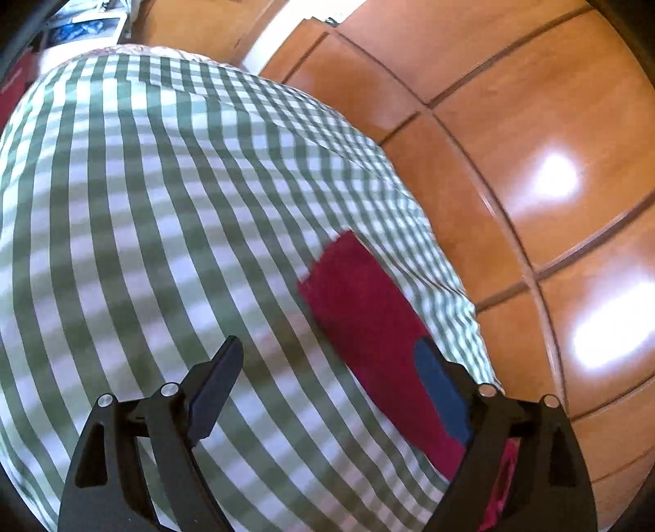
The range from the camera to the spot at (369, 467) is 14.5 cm.
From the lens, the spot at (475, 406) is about 6.3 cm away.
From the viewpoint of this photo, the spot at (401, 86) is 39.7 cm away.
